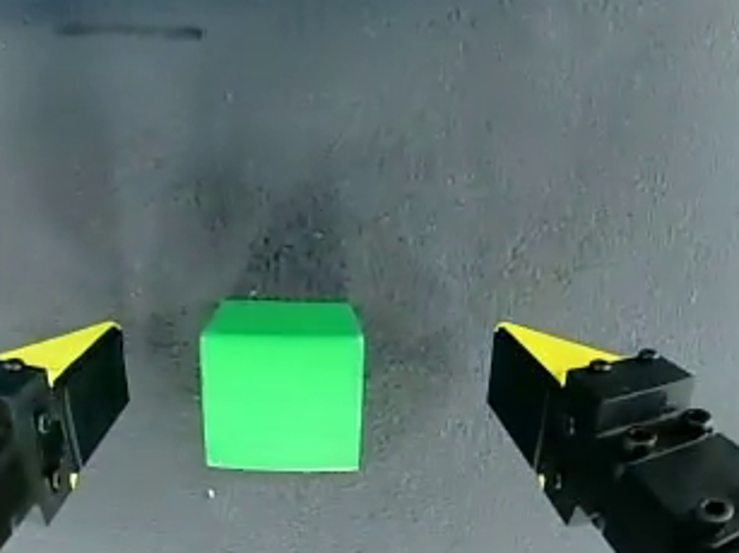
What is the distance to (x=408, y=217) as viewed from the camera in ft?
0.375

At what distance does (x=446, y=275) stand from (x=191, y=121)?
6.8 centimetres

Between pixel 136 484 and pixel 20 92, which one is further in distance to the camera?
pixel 136 484

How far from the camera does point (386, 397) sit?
121 millimetres

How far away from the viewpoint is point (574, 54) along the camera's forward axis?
0.112 m

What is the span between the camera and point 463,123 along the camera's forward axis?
0.367 ft

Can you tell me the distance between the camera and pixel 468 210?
116 mm

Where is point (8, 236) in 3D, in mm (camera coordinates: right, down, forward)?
(-90, -5, 105)

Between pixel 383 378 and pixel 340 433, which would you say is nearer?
pixel 340 433

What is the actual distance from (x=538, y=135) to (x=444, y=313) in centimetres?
4.8

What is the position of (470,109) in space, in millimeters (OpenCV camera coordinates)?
(24, -38, 112)

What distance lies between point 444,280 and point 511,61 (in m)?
0.054

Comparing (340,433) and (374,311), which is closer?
(340,433)

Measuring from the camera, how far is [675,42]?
0.115m

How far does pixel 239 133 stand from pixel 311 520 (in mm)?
102

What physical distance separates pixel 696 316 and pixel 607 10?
91 mm

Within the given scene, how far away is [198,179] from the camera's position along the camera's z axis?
0.354 feet

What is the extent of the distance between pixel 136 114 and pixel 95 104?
0.011 m

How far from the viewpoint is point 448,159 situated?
0.113 meters

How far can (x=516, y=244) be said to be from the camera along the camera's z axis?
0.388 feet

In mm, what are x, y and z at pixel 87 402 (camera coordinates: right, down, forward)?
(-51, 27, 84)
